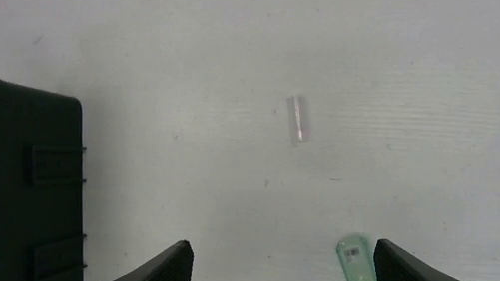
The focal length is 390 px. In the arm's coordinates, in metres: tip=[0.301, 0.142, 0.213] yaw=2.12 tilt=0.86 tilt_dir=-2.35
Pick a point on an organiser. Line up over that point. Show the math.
Organiser: pixel (35, 204)
Going straight down, the gripper lands at: (348, 199)
Gap right in the picture ≈ -0.274 m
Gap up in the picture ≈ -0.003 m
Picture right, in the arm's axes = (cos(yaw), sin(yaw)) = (cos(2.12), sin(2.12)) = (-0.522, 0.853)
Picture up, in the arm's axes = (-sin(yaw), cos(yaw)) = (-0.853, -0.522)
Move = gap right × picture right + gap up × picture up = -0.274 × (-0.522, 0.853) + (-0.003) × (-0.853, -0.522) = (0.146, -0.232) m
Goal = tip + move = (0.301, 0.142) + (0.146, -0.232) = (0.447, -0.090) m
Length of the move = √(0.146² + (-0.232)²) = 0.274 m
Lined up before the move (within 0.02 m)? 0.274 ≥ 0.02, so no
